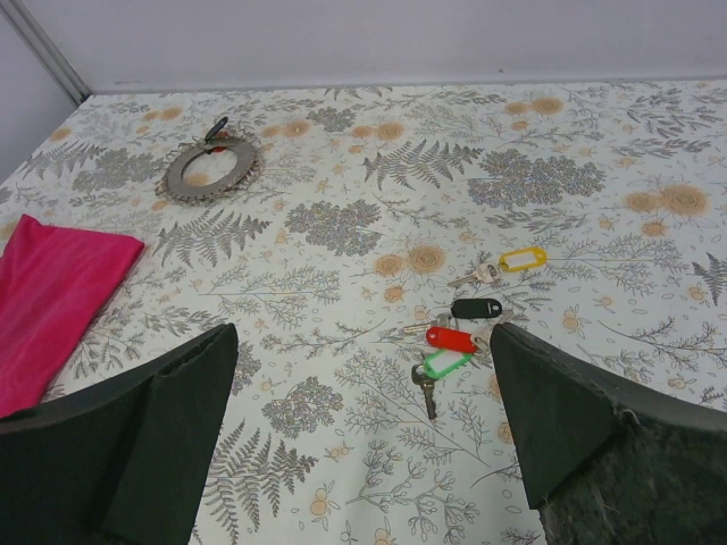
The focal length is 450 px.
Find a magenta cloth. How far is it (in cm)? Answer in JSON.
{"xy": [59, 271], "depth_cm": 54.9}
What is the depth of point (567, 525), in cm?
9.6
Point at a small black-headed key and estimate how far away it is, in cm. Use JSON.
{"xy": [468, 309], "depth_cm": 43.1}
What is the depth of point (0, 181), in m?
0.781
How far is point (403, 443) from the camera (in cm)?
37.2
